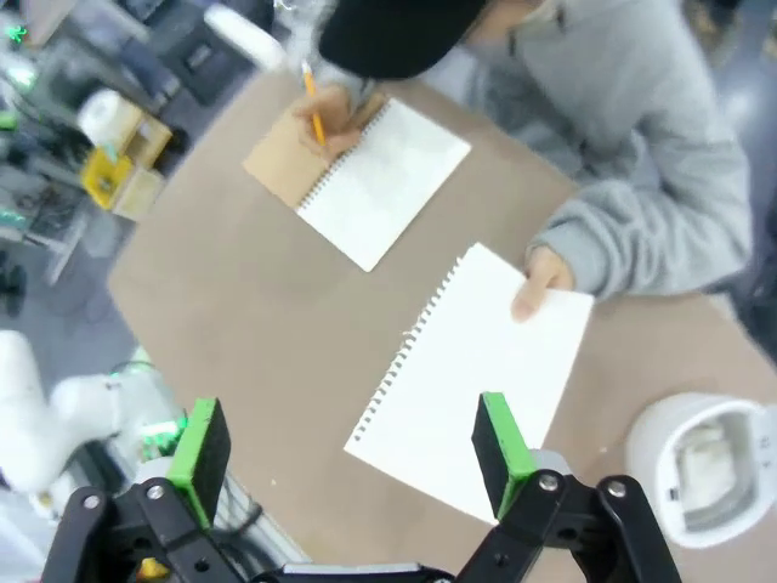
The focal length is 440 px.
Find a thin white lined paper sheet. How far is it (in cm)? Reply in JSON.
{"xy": [465, 351], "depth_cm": 36.1}
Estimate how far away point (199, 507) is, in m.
0.100
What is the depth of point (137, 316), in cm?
67.0
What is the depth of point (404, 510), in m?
0.501
